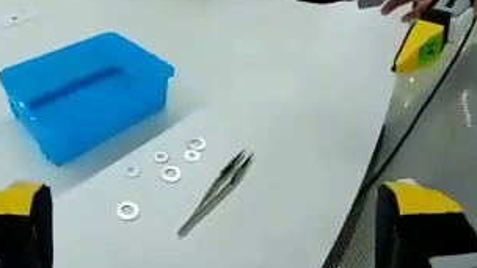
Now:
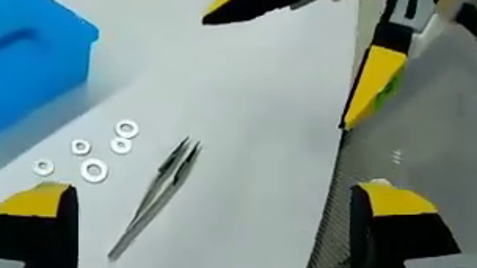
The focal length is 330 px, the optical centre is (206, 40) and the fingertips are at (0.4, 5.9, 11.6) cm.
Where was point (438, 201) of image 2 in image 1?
[463, 200]
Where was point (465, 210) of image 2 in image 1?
out of view
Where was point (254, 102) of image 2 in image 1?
[304, 118]
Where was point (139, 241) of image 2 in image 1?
[201, 226]
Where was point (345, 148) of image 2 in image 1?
[381, 151]
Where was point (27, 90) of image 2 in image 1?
[120, 114]
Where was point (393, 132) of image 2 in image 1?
[423, 139]
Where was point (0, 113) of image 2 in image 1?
[98, 131]
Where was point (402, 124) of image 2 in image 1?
[432, 132]
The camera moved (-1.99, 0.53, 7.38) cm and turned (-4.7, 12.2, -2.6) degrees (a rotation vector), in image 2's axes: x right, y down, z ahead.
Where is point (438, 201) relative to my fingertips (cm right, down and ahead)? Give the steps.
Same point in image 1: (463, 200)
Lens distortion: noticeable, but triangulation still works here
Corrected for the turn = (463, 200) rotated by (4.7, -12.2, 2.6) degrees = (353, 159)
Disparity in x = 353 - 438 = -85 px
Pixels from centre = 353 - 206 = 147 px
Depth = (focal length · move right - pixels from centre · move ahead) / disparity = (330 · (-1.99) - 147 · 7.38) / (-85) = (-656.7 - 1084.86) / (-85) = -1741.56 / (-85) = 20.5 cm
Right of the camera ≈ 19.8 cm
Down from the camera ≈ 13.7 cm
From the fingertips = (right, down, depth) - fingertips = (19.8, 13.7, 20.5) - (0.4, 5.9, 11.6) = (19.4, 7.8, 8.9) cm
Between the fingers? no
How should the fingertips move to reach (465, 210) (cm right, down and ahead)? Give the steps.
Same point in image 1: out of view, so can't triangulate
Depth ≈ 16.4 cm
Right of the camera ≈ 19.3 cm
Down from the camera ≈ 12.7 cm
From the fingertips = (right, down, depth) - fingertips = (19.3, 12.7, 16.4) - (0.4, 5.9, 11.6) = (18.9, 6.8, 4.8) cm
Between the fingers? no
